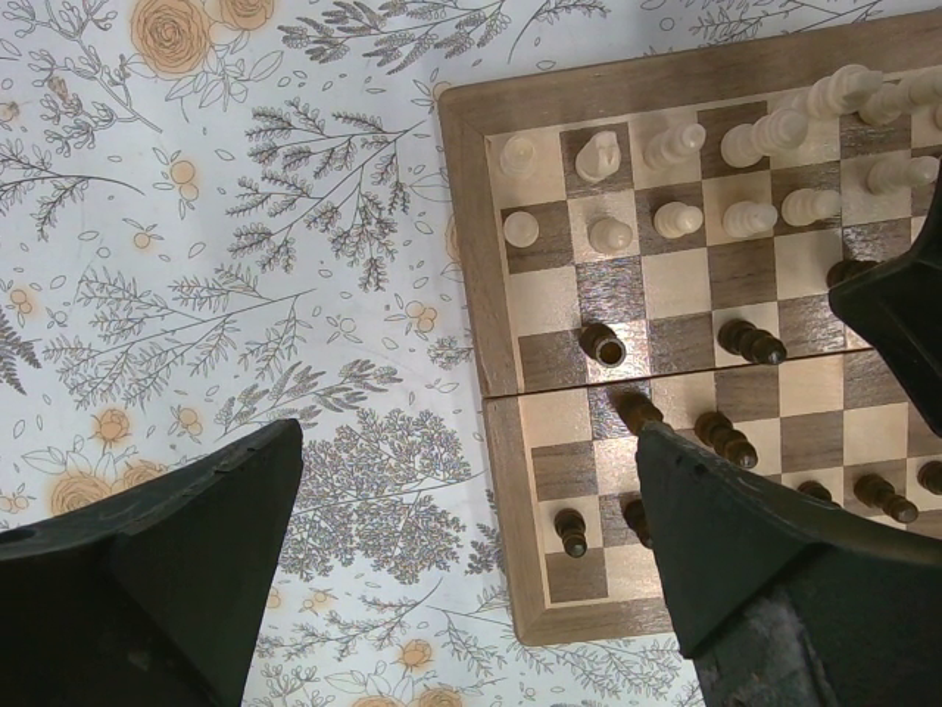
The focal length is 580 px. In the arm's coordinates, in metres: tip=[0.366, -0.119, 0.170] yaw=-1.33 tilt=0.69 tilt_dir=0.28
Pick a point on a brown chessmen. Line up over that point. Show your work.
Brown chessmen: pixel (714, 427)
Going straight down, the gripper lands at: (476, 350)
Error right in the picture: about 0.112 m
Error up in the picture: about -0.033 m
Picture right, in the arm's axes = (cos(yaw), sin(yaw)) = (cos(-1.33), sin(-1.33)) = (0.238, -0.971)
Picture up, in the arm's axes = (-sin(yaw), cos(yaw)) = (0.971, 0.238)
Move = error right * picture right + error up * picture up = 0.112 * (0.238, -0.971) + (-0.033) * (0.971, 0.238) = (-0.005, -0.117) m
New position = tip + move = (0.366, -0.119) + (-0.005, -0.117) = (0.361, -0.236) m
Distance to move = sqrt((-0.005)^2 + (-0.117)^2) = 0.117 m
Lined up before moving (within 0.02 m)? 0.117 >= 0.02, so no
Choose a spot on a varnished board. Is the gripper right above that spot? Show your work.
Varnished board: pixel (832, 419)
Going straight down, the gripper lands at: (476, 350)
Error right in the picture: about 0.175 m
Error up in the picture: about -0.031 m
Picture right, in the arm's axes = (cos(yaw), sin(yaw)) = (cos(-1.33), sin(-1.33)) = (0.238, -0.971)
Picture up, in the arm's axes = (-sin(yaw), cos(yaw)) = (0.971, 0.238)
Move = error right * picture right + error up * picture up = 0.175 * (0.238, -0.971) + (-0.031) * (0.971, 0.238) = (0.012, -0.177) m
New position = tip + move = (0.366, -0.119) + (0.012, -0.177) = (0.378, -0.296) m
Distance to move = sqrt(0.012^2 + (-0.177)^2) = 0.177 m
Lined up (within 0.02 m)? 0.177 >= 0.02, so no
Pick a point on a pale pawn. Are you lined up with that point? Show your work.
Pale pawn: pixel (679, 220)
Going straight down, the gripper lands at: (476, 350)
Error right in the picture: about 0.085 m
Error up in the picture: about 0.061 m
Picture right, in the arm's axes = (cos(yaw), sin(yaw)) = (cos(-1.33), sin(-1.33)) = (0.238, -0.971)
Picture up, in the arm's axes = (-sin(yaw), cos(yaw)) = (0.971, 0.238)
Move = error right * picture right + error up * picture up = 0.085 * (0.238, -0.971) + 0.061 * (0.971, 0.238) = (0.079, -0.068) m
New position = tip + move = (0.366, -0.119) + (0.079, -0.068) = (0.445, -0.187) m
Distance to move = sqrt(0.079^2 + (-0.068)^2) = 0.104 m
Lined up (within 0.02 m)? 0.104 >= 0.02, so no
